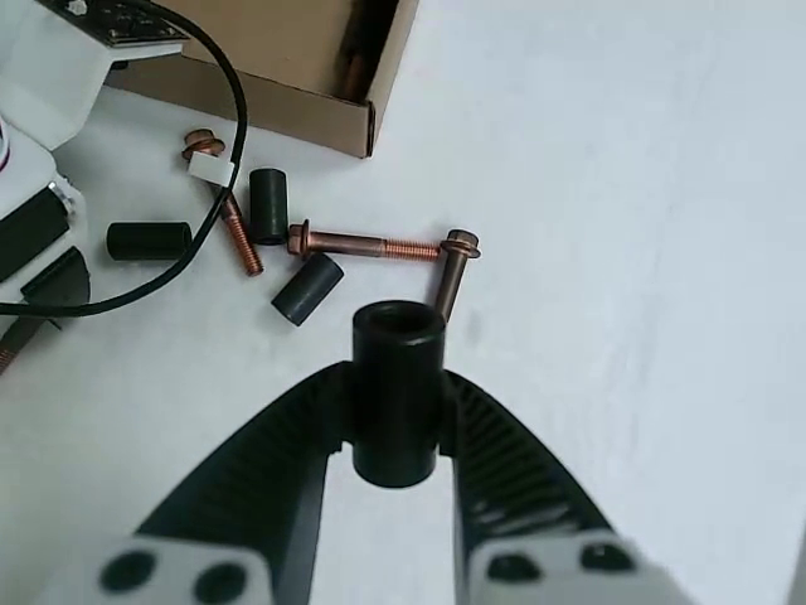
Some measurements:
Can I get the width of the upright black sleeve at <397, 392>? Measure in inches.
0.8 in.

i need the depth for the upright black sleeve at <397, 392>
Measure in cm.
11.8 cm.

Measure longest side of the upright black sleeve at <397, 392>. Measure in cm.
4.2 cm.

